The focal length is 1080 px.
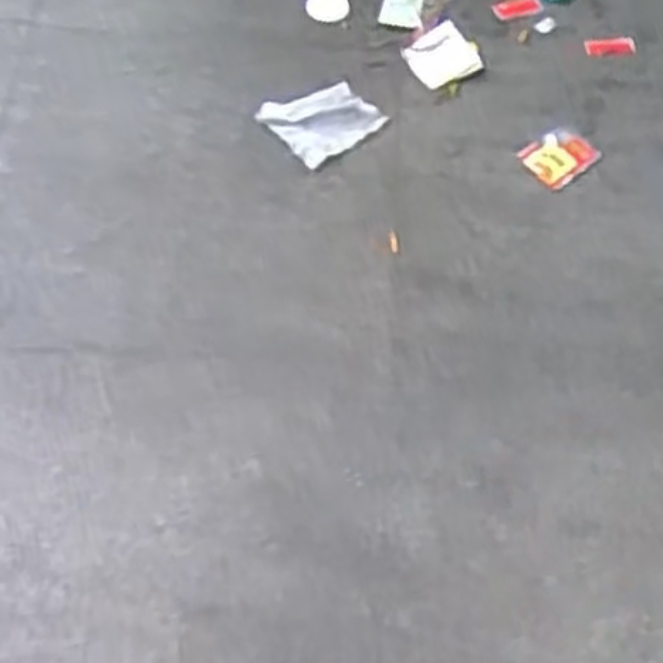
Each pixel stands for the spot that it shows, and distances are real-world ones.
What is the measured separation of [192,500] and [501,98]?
0.734 metres

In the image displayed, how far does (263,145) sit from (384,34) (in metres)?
0.280

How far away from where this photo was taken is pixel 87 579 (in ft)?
4.265

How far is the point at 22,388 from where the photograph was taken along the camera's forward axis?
141.5cm

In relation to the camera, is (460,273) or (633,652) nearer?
(633,652)

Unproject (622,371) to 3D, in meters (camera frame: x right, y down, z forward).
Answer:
(0.377, 0.053, 1.391)

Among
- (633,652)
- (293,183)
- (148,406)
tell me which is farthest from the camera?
(293,183)

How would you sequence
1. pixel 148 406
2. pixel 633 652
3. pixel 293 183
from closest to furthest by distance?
pixel 633 652
pixel 148 406
pixel 293 183

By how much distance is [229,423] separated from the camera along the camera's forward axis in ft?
4.499

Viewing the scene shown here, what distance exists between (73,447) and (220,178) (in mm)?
431

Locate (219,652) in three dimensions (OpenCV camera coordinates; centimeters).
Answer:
(-11.7, 34.4, 126.3)

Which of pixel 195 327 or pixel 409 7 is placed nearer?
pixel 195 327

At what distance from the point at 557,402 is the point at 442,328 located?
0.173m

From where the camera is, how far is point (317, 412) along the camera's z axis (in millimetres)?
1350

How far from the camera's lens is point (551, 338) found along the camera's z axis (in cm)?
140.4

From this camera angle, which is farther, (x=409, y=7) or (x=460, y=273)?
(x=409, y=7)

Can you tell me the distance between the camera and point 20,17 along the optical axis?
5.240 ft

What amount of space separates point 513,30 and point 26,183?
0.761 meters

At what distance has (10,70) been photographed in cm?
159.2

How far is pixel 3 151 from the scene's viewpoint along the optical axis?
60.38 inches

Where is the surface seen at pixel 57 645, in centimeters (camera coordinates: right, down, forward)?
(-29.1, 33.4, 128.2)

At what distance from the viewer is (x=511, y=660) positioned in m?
1.242

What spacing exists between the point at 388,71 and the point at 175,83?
1.055 feet
